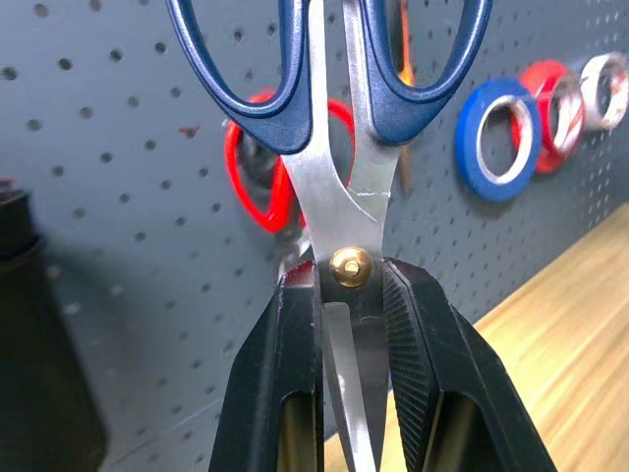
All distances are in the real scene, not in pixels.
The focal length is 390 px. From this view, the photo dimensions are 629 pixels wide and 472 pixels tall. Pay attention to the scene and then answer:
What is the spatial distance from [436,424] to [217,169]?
0.212 m

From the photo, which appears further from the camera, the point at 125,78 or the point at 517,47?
the point at 517,47

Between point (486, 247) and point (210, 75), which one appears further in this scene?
point (486, 247)

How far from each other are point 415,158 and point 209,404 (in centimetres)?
25.6

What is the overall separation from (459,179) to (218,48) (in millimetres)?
241

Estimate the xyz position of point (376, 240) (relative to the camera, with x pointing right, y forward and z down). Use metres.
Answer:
(0.016, 0.100, 0.000)

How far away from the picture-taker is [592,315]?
1.314 feet

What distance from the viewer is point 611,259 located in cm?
47.5

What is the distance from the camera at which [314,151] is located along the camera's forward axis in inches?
3.66

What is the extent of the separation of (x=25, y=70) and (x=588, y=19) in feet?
1.745

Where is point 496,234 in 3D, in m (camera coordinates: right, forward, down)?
(0.196, 0.415, -0.006)

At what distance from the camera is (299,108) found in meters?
0.089

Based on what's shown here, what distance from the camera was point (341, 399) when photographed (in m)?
0.106

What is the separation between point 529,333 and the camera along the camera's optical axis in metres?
0.397

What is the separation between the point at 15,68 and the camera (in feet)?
0.607

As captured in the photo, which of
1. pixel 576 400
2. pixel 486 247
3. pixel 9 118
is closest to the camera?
pixel 9 118

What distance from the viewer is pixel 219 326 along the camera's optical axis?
274 millimetres

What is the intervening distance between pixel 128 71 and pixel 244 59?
0.068 meters

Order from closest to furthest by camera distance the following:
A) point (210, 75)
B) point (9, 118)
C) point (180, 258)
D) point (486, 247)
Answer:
point (210, 75), point (9, 118), point (180, 258), point (486, 247)

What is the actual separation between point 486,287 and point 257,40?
343 millimetres

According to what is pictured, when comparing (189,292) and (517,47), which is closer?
(189,292)

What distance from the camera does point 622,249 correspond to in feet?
1.601

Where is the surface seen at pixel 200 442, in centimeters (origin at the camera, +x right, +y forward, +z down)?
(-8.8, 29.5, 15.6)
